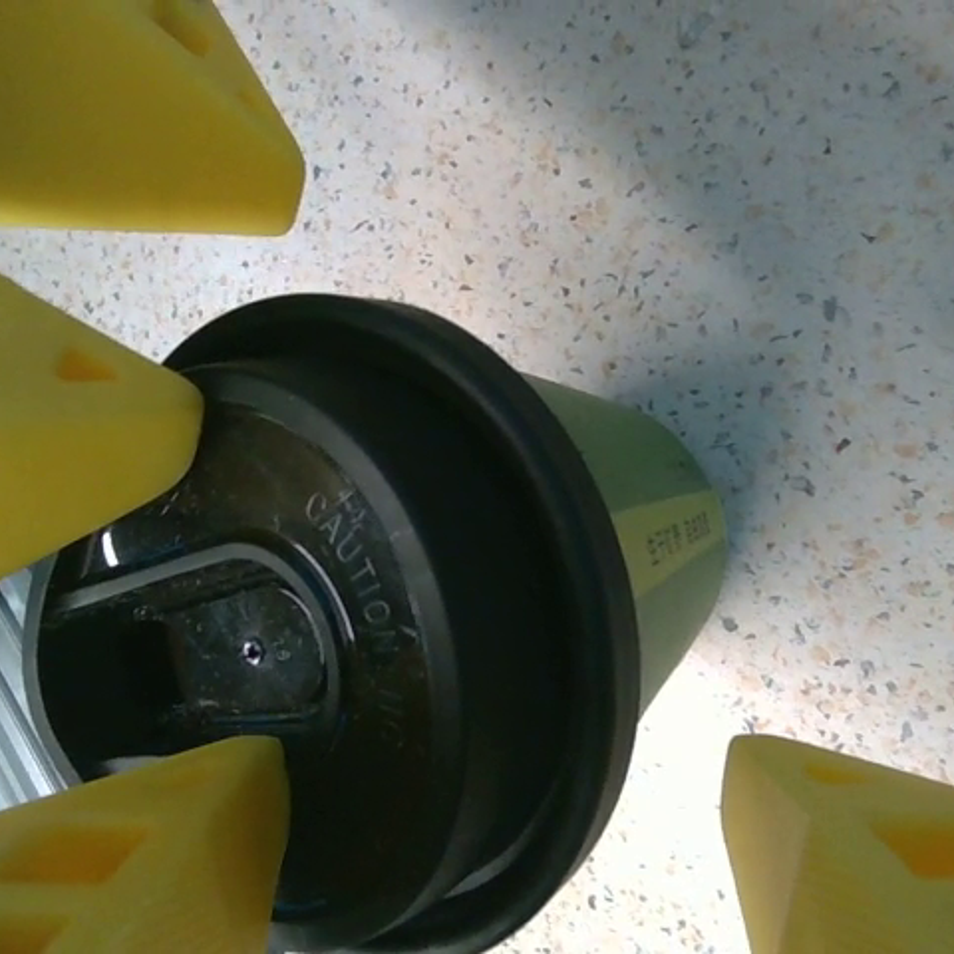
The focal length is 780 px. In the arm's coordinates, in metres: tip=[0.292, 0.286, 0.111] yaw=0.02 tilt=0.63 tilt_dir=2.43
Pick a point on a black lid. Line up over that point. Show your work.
Black lid: pixel (378, 581)
Where the gripper would land: (505, 774)
Offset right in the picture ~ -0.005 m
Offset up in the picture ~ 0.025 m
Picture right, in the arm's axes = (cos(yaw), sin(yaw)) = (cos(0.02), sin(0.02)) = (1.000, 0.020)
Picture up, in the arm's axes = (-sin(yaw), cos(yaw)) = (-0.020, 1.000)
Move = offset right * picture right + offset up * picture up = -0.005 * (1.000, 0.020) + 0.025 * (-0.020, 1.000) = (-0.005, 0.025) m
Goal = tip + move = (0.292, 0.286) + (-0.005, 0.025) = (0.287, 0.311) m
Length of the move = sqrt((-0.005)**2 + 0.025**2) = 0.025 m
Lined up before moving (within 0.02 m)? 0.025 >= 0.02, so no
